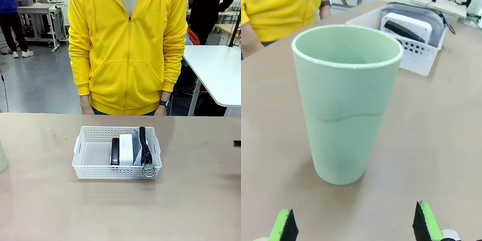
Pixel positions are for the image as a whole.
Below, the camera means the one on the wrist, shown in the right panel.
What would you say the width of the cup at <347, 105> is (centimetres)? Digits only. 7.2
